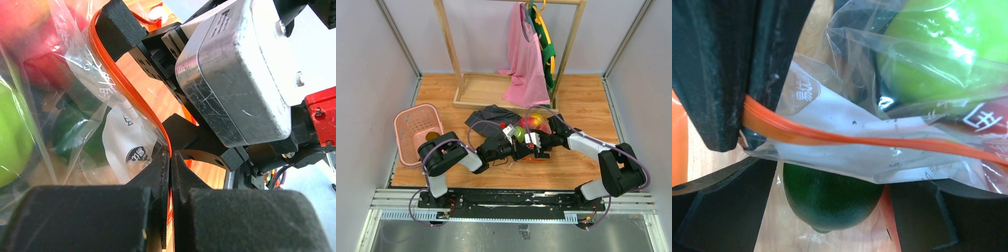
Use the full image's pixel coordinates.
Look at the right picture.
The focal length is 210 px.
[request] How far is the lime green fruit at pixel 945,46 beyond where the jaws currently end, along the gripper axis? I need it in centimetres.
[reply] around 2.1 cm
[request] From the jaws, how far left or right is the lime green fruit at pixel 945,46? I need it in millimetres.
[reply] right: 64 mm
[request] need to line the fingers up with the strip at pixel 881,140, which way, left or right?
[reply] right
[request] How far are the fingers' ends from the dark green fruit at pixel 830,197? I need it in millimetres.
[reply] around 45 mm
